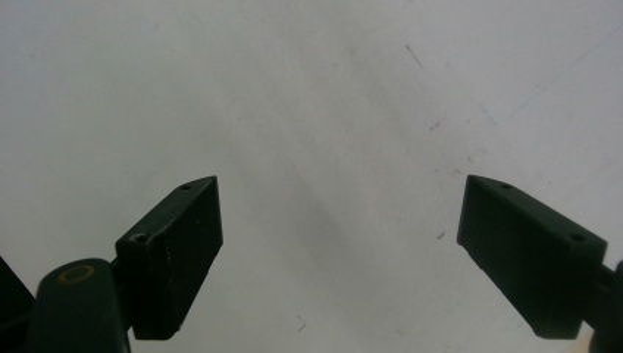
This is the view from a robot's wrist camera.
Find the depth of the spot at pixel column 454, row 96.
Answer:
About 17.3 cm.
Camera distance of the spot at pixel column 221, row 105?
Answer:
About 16.8 cm.
I want to know how far the spot at pixel column 400, row 236 is from the camera.
Answer:
About 17.1 cm.
Give me the depth of the spot at pixel column 397, row 194.
Answer:
About 17.1 cm.
If you measured straight from the spot at pixel column 397, row 194 to the spot at pixel column 454, row 96 with a ruler, what would you get?
Answer:
About 6.2 cm.
What's the z-distance of the spot at pixel column 472, row 18 from the camera?
Answer:
About 17.3 cm.
How far is it from the spot at pixel column 110, row 46 over to the spot at pixel column 472, row 18?
Answer:
About 19.4 cm.
